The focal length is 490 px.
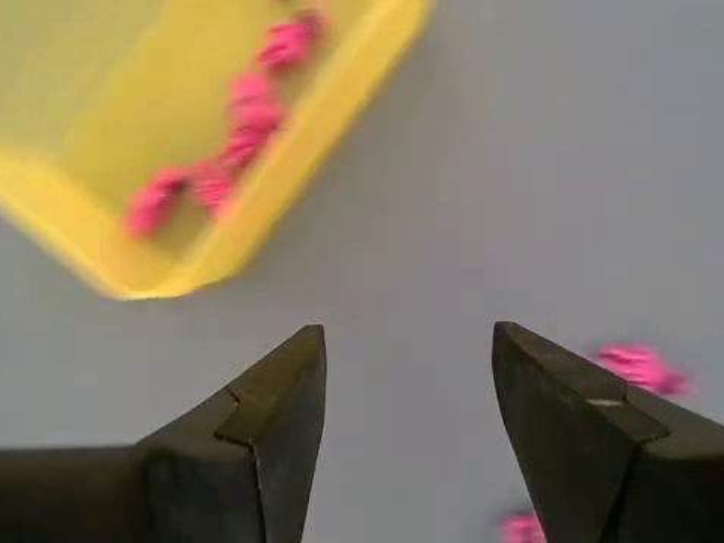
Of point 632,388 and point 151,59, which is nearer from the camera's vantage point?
point 632,388

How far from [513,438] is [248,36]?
21.3cm

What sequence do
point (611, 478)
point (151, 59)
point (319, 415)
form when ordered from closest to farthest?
point (611, 478) < point (319, 415) < point (151, 59)

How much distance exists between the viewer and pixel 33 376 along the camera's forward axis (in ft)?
0.732

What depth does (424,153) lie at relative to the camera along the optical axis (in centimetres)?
22.2

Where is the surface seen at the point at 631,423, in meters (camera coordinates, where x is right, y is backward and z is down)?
(0.035, -0.063, 0.020)

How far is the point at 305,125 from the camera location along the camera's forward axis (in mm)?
164

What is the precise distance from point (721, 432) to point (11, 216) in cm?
27.6

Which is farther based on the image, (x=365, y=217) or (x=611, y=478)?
(x=365, y=217)

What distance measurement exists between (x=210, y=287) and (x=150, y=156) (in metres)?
0.068

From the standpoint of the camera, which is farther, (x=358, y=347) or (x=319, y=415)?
(x=358, y=347)

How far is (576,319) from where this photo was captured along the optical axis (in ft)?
0.692

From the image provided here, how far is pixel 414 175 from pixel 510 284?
2.53 inches

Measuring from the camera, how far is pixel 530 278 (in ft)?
0.702

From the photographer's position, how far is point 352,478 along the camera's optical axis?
211 millimetres

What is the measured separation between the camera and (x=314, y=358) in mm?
86

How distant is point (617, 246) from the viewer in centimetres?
21.3

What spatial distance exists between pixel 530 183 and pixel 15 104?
22.3 cm

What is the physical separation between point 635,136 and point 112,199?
239 millimetres

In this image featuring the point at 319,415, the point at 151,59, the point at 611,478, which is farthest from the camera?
the point at 151,59

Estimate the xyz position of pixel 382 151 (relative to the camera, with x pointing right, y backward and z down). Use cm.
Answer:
(0.9, -22.3, -5.4)

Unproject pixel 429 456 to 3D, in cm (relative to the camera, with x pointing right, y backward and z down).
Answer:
(2.9, -21.0, 7.9)

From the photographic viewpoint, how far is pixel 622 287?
21.1 centimetres
